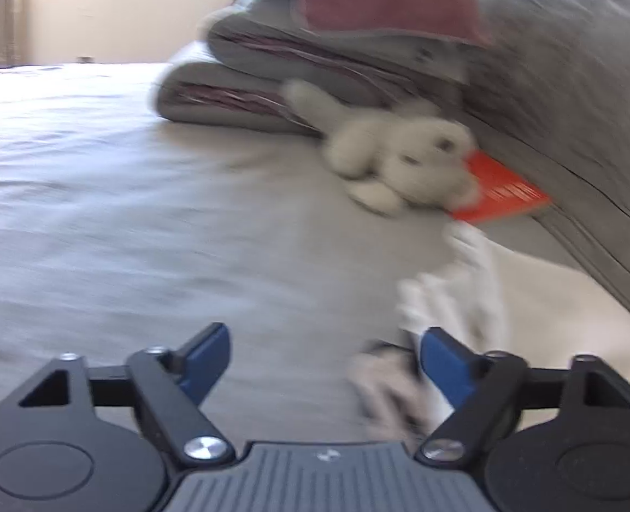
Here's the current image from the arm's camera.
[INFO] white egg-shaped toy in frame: No.
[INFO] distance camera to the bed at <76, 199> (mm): 438
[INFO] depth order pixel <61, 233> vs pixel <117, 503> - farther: pixel <61, 233>
